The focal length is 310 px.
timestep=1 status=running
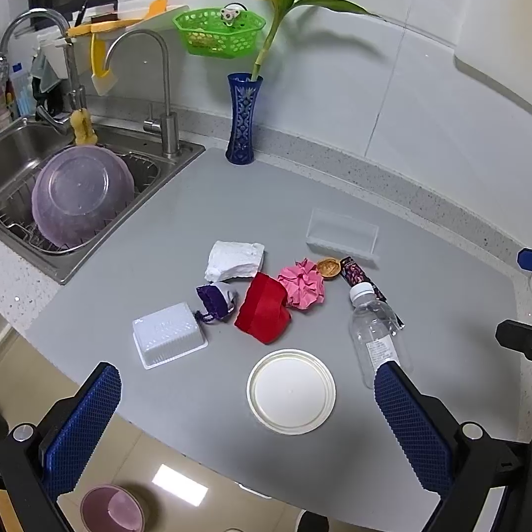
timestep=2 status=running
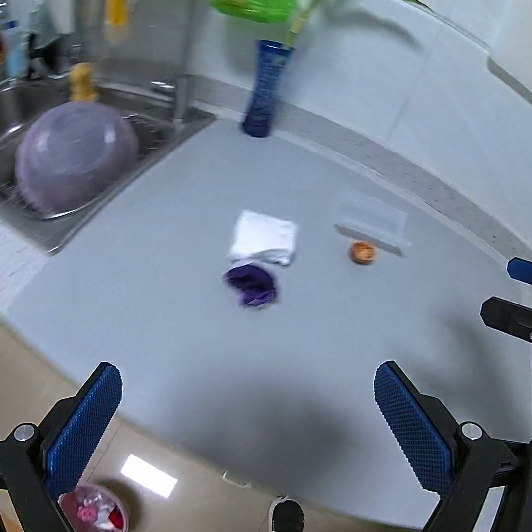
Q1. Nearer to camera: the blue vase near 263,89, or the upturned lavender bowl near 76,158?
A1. upturned lavender bowl

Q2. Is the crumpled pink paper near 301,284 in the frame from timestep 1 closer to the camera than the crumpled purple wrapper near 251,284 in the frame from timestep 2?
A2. no

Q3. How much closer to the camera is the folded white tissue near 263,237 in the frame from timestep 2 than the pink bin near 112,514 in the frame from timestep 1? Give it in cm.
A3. 42.3

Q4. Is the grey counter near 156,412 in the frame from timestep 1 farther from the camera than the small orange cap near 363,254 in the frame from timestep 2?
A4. no

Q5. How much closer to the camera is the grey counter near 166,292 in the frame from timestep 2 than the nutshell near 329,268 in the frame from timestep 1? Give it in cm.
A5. 11.6

